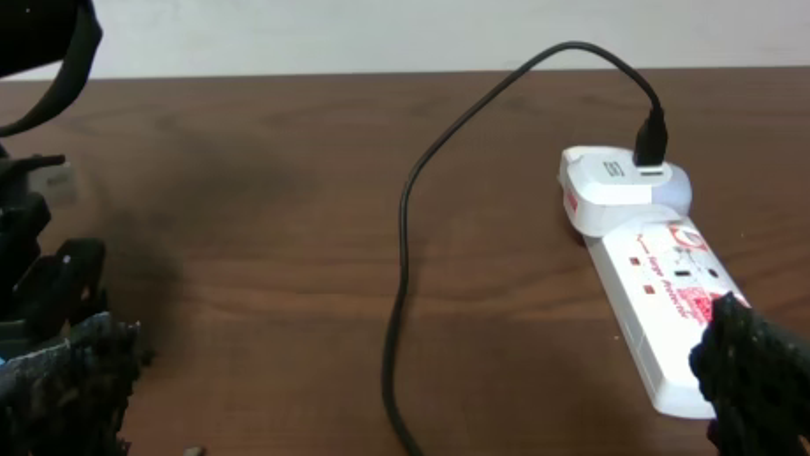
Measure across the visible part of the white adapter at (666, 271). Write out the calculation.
True span: about 6.1 cm
Opposite edges: (610, 296), (709, 252)
Span in pixels = sqrt((709 - 610)^2 + (296 - 252)^2) = 108 px
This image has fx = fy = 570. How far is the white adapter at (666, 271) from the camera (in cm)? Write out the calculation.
Distance from the camera = focal length * true span / span in pixels = 570 * 6.1 / 108 = 32.2 cm
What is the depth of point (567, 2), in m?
0.57
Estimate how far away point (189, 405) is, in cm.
27.9
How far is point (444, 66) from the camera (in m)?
0.61
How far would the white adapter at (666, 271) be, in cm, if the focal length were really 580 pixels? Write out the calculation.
Distance from the camera = focal length * true span / span in pixels = 580 * 6.1 / 108 = 32.8 cm
